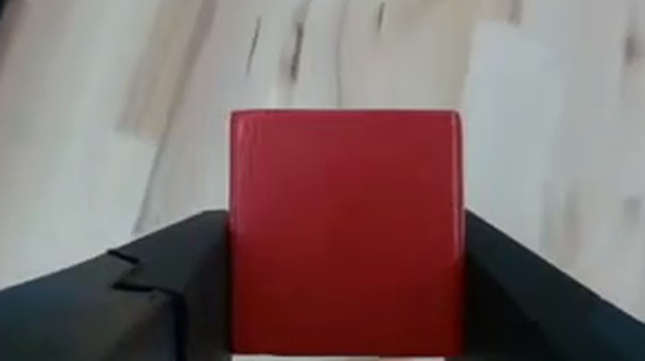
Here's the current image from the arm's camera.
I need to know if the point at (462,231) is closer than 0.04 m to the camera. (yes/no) no
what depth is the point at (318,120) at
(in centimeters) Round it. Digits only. 9
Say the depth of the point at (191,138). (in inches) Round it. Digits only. 13
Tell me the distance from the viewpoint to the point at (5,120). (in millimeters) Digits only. 331
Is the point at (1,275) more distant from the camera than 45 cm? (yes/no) no
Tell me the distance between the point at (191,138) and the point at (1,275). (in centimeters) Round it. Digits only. 11
